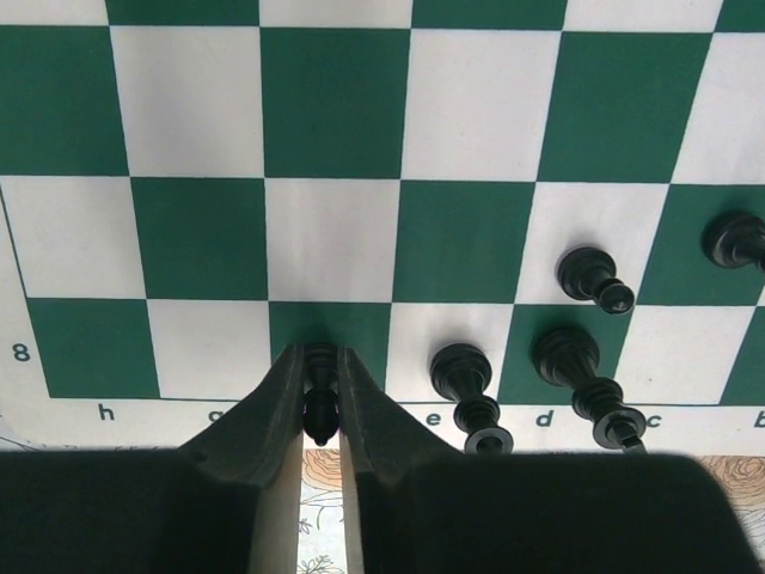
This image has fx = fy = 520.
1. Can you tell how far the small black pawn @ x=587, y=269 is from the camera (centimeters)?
It's about 14.3 centimeters away.
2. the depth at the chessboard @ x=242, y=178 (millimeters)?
140 millimeters or so.
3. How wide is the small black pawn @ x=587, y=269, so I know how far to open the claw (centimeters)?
Probably around 1.4 centimeters.
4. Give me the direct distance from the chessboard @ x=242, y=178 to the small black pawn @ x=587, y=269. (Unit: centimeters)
9.9 centimeters
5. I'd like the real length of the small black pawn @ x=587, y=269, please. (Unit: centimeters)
Estimated 2.3 centimeters.
